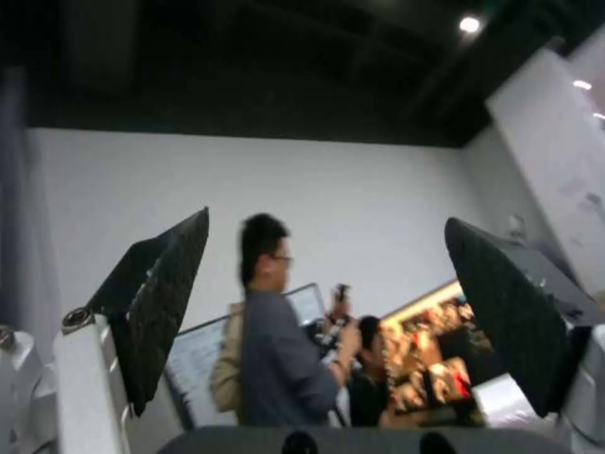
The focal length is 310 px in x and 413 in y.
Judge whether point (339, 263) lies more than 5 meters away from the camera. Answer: Nope.
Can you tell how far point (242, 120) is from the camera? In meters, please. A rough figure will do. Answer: 3.36 meters.
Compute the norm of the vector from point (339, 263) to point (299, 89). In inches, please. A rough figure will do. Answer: 69 inches.
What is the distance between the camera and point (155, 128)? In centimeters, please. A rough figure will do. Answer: 270 centimeters.
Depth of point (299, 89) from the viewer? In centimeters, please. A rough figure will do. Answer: 391 centimeters.
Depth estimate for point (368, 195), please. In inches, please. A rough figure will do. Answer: 151 inches.
